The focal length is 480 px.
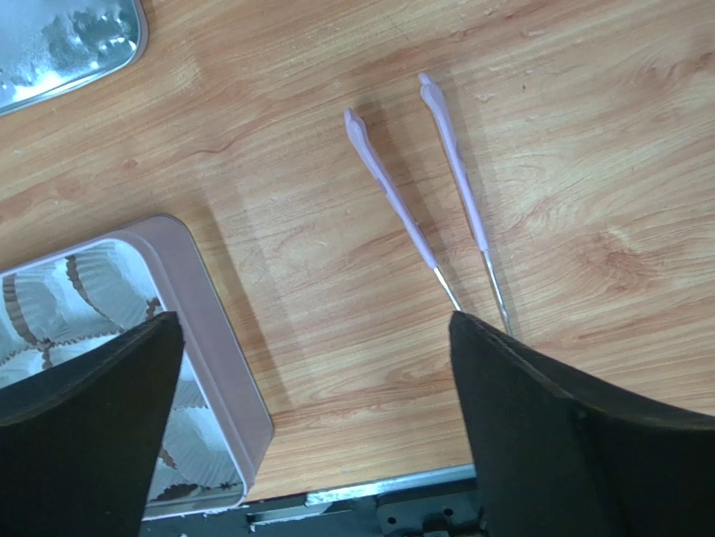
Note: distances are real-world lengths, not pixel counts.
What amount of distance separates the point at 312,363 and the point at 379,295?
0.218ft

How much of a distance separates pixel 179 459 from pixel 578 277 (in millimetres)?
275

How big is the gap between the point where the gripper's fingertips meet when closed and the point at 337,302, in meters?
0.154

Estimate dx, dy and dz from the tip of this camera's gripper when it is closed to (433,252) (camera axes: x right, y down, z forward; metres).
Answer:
(0.057, -0.026, 0.137)

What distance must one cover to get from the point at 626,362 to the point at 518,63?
182 mm

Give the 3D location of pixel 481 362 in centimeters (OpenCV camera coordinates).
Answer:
(3.0, 2.3, 12.0)

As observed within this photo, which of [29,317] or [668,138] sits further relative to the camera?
[29,317]

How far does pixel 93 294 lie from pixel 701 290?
354 millimetres

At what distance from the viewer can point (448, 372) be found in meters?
0.309

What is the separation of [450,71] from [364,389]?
0.199m

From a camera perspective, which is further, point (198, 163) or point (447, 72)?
point (198, 163)

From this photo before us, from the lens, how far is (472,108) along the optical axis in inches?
10.22

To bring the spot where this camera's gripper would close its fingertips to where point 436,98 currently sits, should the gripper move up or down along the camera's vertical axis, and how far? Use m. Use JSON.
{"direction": "up", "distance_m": 0.106}

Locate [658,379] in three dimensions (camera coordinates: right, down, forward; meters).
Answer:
(0.175, 0.065, 0.296)

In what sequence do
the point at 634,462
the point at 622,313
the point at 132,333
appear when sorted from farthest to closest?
the point at 622,313 → the point at 132,333 → the point at 634,462

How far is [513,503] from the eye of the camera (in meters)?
0.102

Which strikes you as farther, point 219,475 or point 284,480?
point 284,480

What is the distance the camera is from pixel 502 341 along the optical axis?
11.4cm

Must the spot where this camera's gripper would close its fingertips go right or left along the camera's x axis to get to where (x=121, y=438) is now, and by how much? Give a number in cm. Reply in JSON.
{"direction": "left", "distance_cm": 3.7}

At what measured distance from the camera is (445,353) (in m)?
0.306

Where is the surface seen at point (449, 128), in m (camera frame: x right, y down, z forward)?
(0.048, -0.074, 0.261)

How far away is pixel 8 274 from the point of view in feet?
0.902

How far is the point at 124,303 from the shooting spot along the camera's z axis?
0.286 meters

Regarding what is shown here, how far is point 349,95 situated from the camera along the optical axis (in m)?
0.263

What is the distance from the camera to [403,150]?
0.270 m

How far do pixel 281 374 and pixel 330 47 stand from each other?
205 millimetres

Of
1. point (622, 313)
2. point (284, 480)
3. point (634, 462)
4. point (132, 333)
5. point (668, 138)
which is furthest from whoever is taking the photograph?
point (284, 480)
